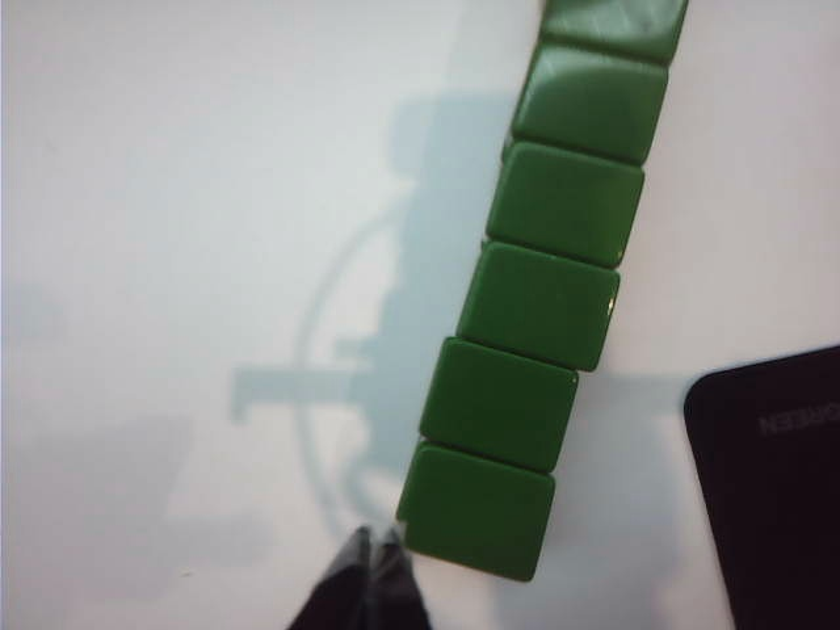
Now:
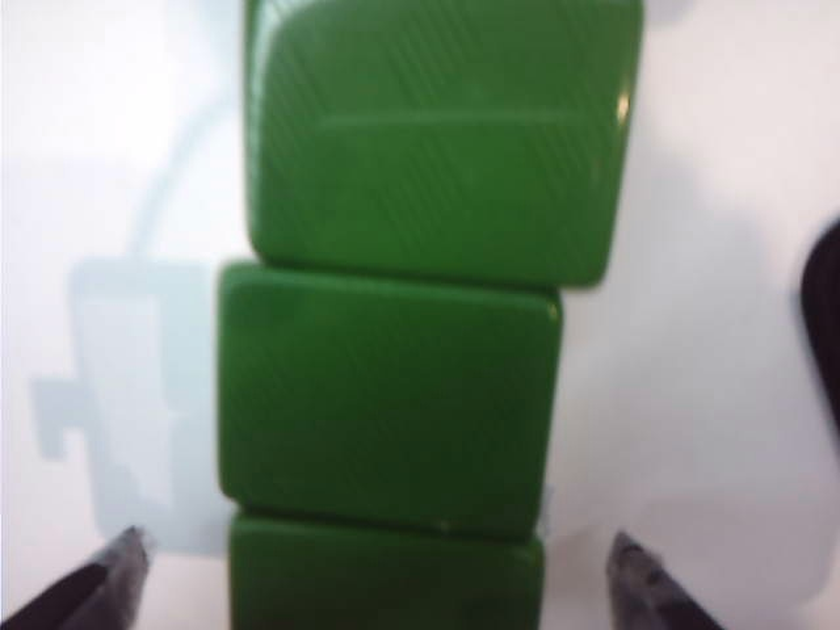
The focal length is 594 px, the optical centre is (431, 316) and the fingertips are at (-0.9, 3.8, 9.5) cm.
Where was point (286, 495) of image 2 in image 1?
[449, 436]
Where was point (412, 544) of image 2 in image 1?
[498, 467]
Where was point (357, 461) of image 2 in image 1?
[482, 425]
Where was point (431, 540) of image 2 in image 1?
[506, 466]
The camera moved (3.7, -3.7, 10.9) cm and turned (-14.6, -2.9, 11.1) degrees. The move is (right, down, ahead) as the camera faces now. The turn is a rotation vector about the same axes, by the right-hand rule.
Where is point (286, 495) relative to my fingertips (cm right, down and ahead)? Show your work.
In image 1: (449, 436)
Lens distortion: small
Corrected for the turn = (449, 436) rotated by (14.6, 2.9, -11.1) degrees = (486, 276)
Disparity in y = 276 - 495 = -219 px
Pixels from centre = 276 - 316 = -40 px
Depth = (focal length × move down - pixels from centre × move ahead) / disparity = (594 × (-3.7) - (-40) × 10.9) / (-219) = (-2197.8 - (-436)) / (-219) = -1761.8 / (-219) = 8.0 cm
Right of the camera = (x - centre x) × depth / focal length = (286 - 431) × 8.0 / 594 = -2.0 cm
Down from the camera = (y - centre y) × depth / focal length = (495 - 316) × 8.0 / 594 = 2.4 cm
Offset = (right, down, depth) - fingertips = (-2.0, 2.4, 8.0) - (-0.9, 3.8, 9.5) = (-1.1, -1.4, -1.5) cm
Between the fingers? no
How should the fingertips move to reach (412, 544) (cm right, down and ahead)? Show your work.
In image 1: (498, 467)
Lens distortion: small
Corrected for the turn = (498, 467) rotated by (14.6, 2.9, -11.1) degrees = (539, 296)
Disparity in y = 296 - 544 = -248 px
Pixels from centre = 296 - 316 = -20 px
Depth = (focal length × move down - pixels from centre × move ahead) / disparity = (594 × (-3.7) - (-20) × 10.9) / (-248) = (-2197.8 - (-218)) / (-248) = -1979.8 / (-248) = 8.0 cm
Right of the camera = (x - centre x) × depth / focal length = (412 - 431) × 8.0 / 594 = -0.3 cm
Down from the camera = (y - centre y) × depth / focal length = (544 - 316) × 8.0 / 594 = 3.1 cm
Offset = (right, down, depth) - fingertips = (-0.3, 3.1, 8.0) - (-0.9, 3.8, 9.5) = (0.6, -0.7, -1.5) cm
Between the fingers? maybe
